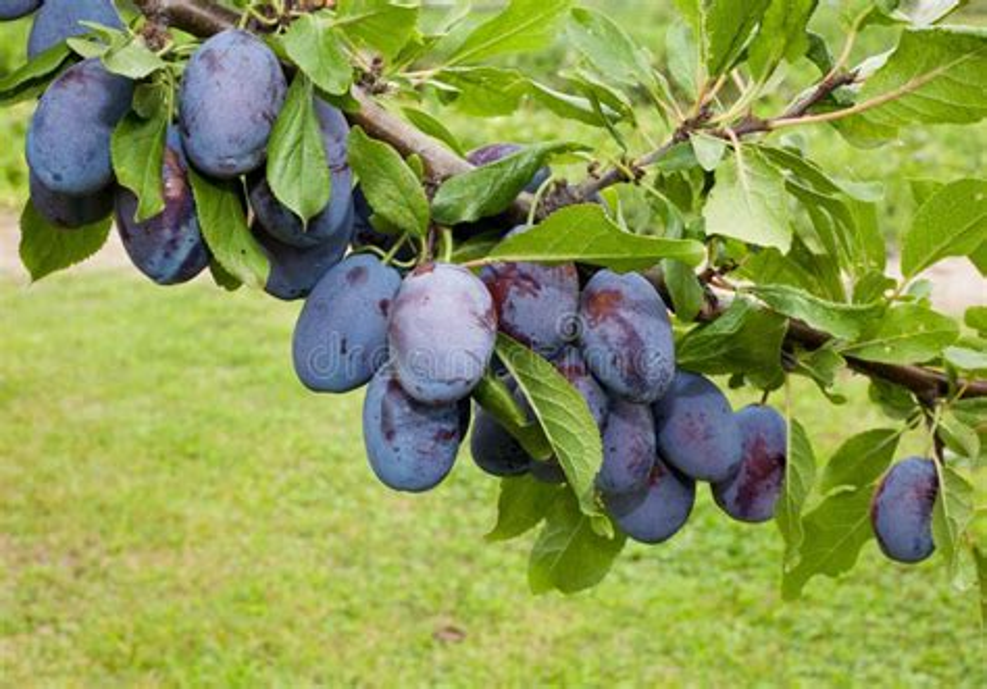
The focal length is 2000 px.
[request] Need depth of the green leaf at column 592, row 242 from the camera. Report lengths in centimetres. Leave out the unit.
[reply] 61.0
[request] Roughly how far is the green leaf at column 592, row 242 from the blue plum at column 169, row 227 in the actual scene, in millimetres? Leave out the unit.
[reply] 135
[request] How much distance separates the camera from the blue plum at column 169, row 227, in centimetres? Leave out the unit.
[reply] 63.3
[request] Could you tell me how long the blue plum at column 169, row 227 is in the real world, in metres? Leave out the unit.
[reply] 0.050
